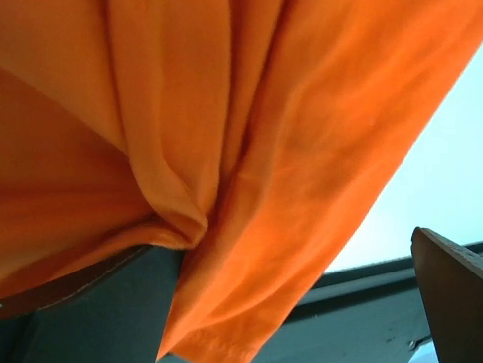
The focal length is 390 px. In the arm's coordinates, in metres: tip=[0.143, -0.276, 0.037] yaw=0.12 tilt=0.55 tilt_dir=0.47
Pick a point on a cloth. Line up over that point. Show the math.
Cloth: at (221, 104)
Where the gripper would land: (266, 202)
Offset right in the picture ≈ -0.014 m
Offset up in the picture ≈ 0.050 m
Picture right, in the arm's axes = (cos(yaw), sin(yaw)) = (cos(0.12), sin(0.12)) = (0.993, 0.120)
Picture up, in the arm's axes = (-sin(yaw), cos(yaw)) = (-0.120, 0.993)
Move = offset right × picture right + offset up × picture up = -0.014 × (0.993, 0.120) + 0.050 × (-0.120, 0.993) = (-0.020, 0.048) m
Goal = tip + move = (0.143, -0.276) + (-0.020, 0.048) = (0.123, -0.228) m
Distance to move = √((-0.020)² + 0.048²) = 0.052 m
Lined up before the move (within 0.02 m)? 0.052 ≥ 0.02, so no
